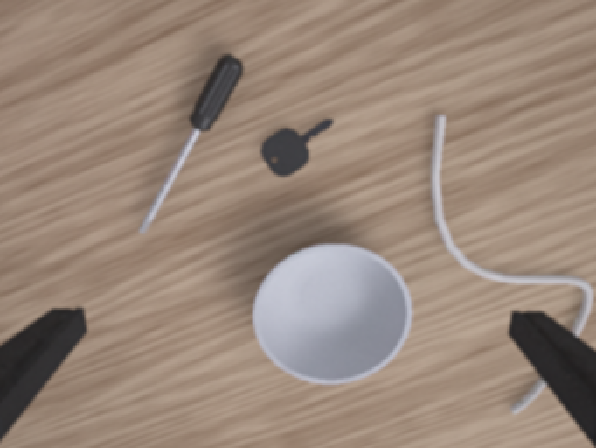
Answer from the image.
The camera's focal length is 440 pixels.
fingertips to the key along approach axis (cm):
17.6
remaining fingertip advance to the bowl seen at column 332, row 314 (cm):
17.5
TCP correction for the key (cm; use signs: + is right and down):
-0.5, -0.8
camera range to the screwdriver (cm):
25.3
